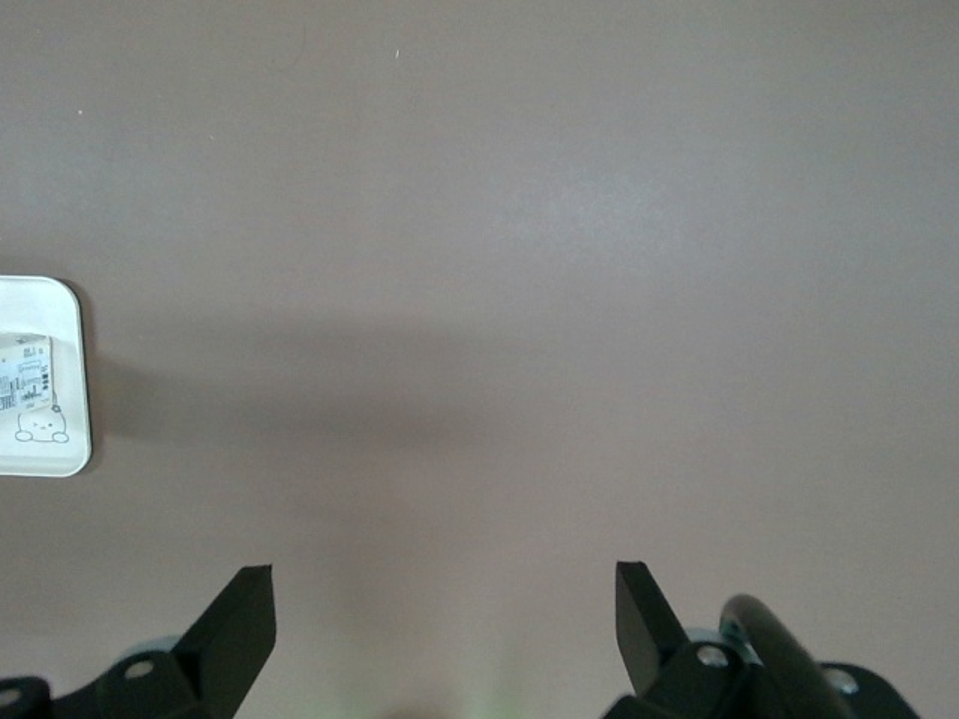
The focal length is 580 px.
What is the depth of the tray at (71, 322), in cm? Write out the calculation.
Real size: about 22.2 cm
Opposite edges: (45, 277), (45, 477)
Size in the image = 477 - 277 = 200 px
Depth = focal length * real size / size in the image = 580 * 22.2 / 200 = 64.4 cm
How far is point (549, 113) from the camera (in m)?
0.557
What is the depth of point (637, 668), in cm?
12.5
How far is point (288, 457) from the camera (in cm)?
63.1
